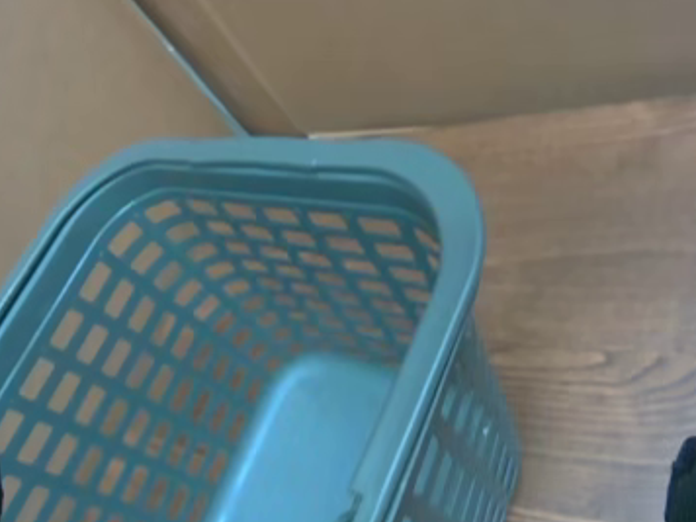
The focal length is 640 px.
Prompt: Please say whether the basket at column 225, row 390 lies to the right of the robot's hand.
Response: no

Prompt: Tool tip moves 0.6 meters along its heading. Still short of the basket at column 225, row 390 afterwards?
Response: no

